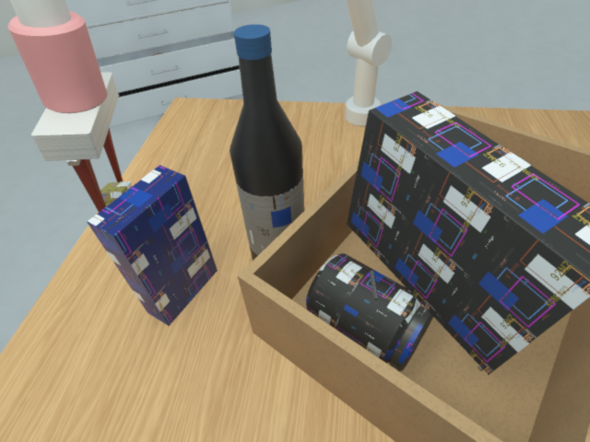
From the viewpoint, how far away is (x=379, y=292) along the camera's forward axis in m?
0.383

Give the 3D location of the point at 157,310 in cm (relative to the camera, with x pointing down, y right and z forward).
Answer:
(10.5, -16.1, 43.7)

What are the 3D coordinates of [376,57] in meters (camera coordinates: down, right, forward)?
(-0.277, 0.138, 0.635)

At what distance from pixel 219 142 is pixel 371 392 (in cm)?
53.7

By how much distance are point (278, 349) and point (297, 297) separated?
7.4 cm

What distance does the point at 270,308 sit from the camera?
1.180ft

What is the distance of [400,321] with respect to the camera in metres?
0.363

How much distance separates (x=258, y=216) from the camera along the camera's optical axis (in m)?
0.418

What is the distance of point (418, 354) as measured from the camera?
42.0 centimetres

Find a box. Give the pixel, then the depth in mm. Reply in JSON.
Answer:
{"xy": [158, 242], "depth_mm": 388}

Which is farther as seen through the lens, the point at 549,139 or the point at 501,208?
the point at 549,139

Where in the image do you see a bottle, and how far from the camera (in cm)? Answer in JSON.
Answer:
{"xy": [265, 145], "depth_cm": 35.6}

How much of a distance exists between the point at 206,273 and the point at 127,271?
11.8 centimetres

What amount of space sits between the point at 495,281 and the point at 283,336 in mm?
207

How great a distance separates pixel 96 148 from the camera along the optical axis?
0.355m

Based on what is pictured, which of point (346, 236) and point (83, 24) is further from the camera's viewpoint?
point (346, 236)

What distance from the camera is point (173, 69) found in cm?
194.2

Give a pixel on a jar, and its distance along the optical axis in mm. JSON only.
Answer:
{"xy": [365, 315], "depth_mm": 376}

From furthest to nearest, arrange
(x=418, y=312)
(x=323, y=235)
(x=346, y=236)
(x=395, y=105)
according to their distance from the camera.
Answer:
(x=346, y=236) > (x=323, y=235) > (x=418, y=312) > (x=395, y=105)

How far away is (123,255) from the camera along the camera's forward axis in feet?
1.177
